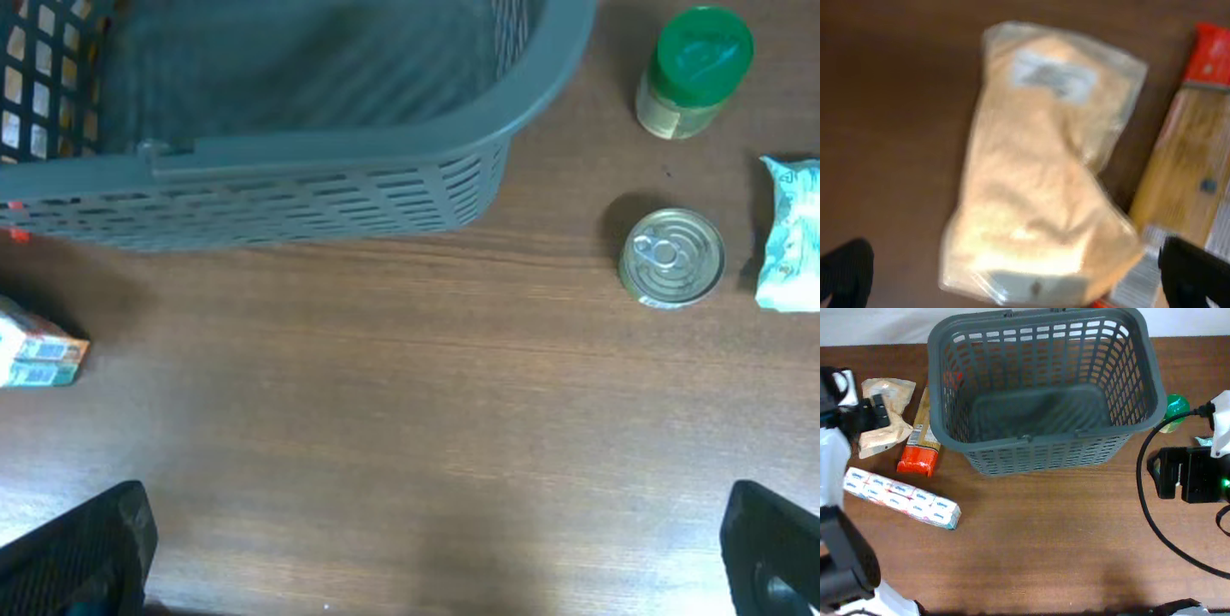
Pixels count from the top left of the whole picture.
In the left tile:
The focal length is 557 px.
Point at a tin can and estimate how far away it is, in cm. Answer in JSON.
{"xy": [672, 257], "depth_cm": 43.0}
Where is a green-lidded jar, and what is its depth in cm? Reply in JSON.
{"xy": [697, 70], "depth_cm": 39.1}
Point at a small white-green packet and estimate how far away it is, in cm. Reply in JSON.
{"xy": [817, 235], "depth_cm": 41.8}
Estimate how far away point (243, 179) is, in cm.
22.3
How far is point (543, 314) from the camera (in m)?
0.468
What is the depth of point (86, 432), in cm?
51.0
